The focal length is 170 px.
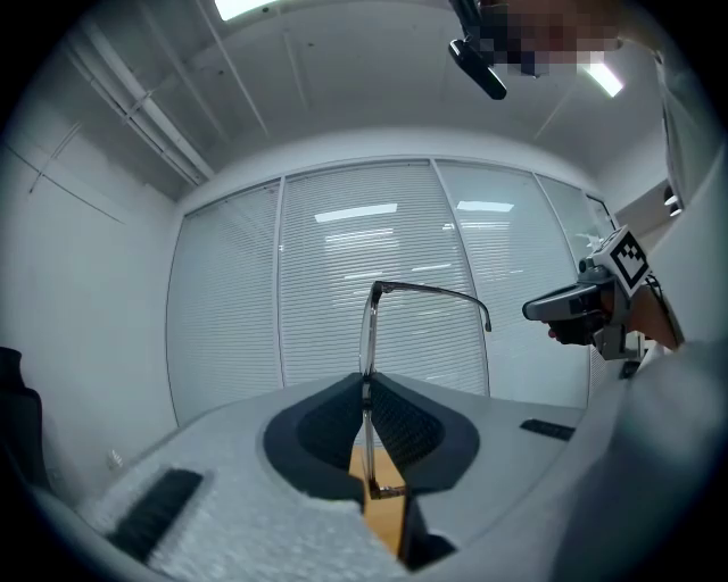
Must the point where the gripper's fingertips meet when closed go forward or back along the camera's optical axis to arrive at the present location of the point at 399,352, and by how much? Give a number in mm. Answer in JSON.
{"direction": "forward", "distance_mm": 708}

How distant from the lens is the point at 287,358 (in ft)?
2.727

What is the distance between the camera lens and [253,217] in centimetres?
102.4

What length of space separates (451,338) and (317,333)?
27.12 inches

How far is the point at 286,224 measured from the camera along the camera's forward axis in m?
1.002

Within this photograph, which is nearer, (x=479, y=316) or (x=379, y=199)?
(x=479, y=316)

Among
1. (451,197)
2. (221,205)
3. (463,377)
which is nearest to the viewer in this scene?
(463,377)

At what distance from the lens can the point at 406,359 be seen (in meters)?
0.809

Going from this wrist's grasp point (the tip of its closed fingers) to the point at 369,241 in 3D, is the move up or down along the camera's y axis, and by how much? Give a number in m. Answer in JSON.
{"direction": "up", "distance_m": 0.326}

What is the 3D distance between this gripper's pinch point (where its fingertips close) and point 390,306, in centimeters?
76.8

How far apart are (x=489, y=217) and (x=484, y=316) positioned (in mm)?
666

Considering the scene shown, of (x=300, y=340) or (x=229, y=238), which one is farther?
(x=229, y=238)

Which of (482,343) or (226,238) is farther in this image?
(226,238)

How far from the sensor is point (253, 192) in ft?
3.541

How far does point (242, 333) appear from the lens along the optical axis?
0.859 metres

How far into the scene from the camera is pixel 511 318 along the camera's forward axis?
808mm

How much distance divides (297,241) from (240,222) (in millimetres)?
522

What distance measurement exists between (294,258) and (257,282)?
26.3 cm

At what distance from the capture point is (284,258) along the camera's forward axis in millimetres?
949

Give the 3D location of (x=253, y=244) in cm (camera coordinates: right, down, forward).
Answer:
(-71.8, -29.0, 97.5)

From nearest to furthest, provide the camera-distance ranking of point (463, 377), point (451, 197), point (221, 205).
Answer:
point (463, 377), point (451, 197), point (221, 205)

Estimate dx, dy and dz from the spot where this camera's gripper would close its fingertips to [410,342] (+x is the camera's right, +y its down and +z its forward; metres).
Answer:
(0.219, 0.213, 0.715)

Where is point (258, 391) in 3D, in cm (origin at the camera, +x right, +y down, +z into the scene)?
(-59.0, 57.0, 78.7)

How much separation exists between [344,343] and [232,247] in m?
0.983

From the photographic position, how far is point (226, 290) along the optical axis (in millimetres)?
918

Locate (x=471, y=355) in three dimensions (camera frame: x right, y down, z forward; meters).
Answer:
(0.563, 0.346, 0.789)

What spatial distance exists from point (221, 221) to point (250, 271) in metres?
0.586
